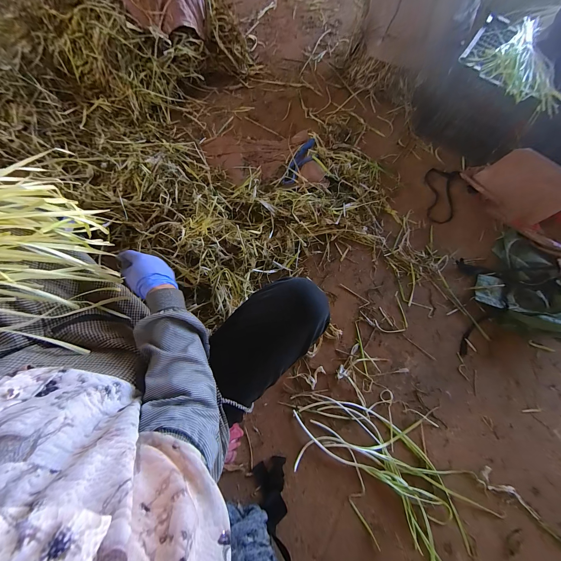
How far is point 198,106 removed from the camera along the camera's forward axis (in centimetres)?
111.1

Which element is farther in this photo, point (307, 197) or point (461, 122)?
point (461, 122)

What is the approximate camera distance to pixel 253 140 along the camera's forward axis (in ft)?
3.480

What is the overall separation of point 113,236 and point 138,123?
0.523 meters

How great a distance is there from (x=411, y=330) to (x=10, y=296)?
3.148 feet

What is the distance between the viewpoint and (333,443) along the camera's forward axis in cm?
68.1

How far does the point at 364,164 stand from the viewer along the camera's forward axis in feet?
3.400

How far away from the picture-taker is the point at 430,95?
1.125 meters

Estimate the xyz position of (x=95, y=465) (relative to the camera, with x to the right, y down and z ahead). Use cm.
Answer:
(-13.1, 13.1, 17.5)

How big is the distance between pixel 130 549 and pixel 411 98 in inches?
63.00

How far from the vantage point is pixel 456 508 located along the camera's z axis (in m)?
0.634

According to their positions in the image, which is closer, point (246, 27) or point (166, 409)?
point (166, 409)

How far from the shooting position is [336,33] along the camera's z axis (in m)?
1.403

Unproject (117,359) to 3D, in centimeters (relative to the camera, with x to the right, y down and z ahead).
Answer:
(-25.0, 12.0, 37.8)

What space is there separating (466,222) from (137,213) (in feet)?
4.049

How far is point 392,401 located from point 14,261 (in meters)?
0.910

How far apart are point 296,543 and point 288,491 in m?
0.109

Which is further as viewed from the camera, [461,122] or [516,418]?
[461,122]

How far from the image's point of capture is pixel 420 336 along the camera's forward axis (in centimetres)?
80.9

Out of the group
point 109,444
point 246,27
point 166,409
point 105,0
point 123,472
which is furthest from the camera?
point 246,27

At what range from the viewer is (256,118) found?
44.62 inches

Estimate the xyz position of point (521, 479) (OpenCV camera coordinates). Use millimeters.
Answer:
(651, 538, 667)

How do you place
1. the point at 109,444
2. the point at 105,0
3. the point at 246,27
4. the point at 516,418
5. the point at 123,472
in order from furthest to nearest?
the point at 246,27
the point at 105,0
the point at 516,418
the point at 109,444
the point at 123,472
